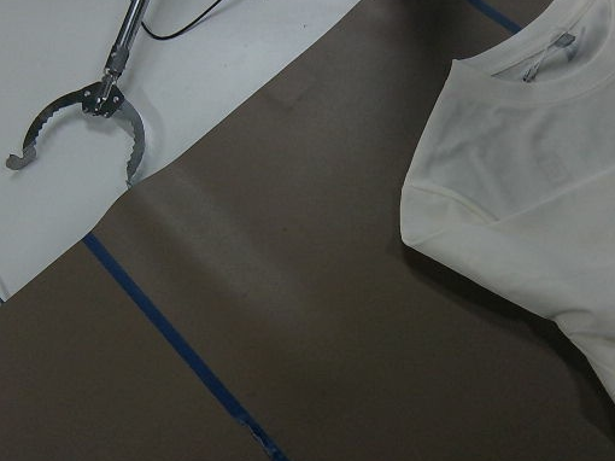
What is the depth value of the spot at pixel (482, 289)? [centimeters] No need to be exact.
Somewhere near 42cm.
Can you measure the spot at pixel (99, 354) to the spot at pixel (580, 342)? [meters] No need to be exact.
That's roughly 0.35m.
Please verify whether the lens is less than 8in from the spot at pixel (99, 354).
no
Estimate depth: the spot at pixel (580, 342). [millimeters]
Estimated at 397mm.
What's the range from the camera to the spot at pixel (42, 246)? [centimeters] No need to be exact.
The spot at pixel (42, 246) sits about 57cm away.
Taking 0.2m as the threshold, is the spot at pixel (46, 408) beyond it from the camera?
yes
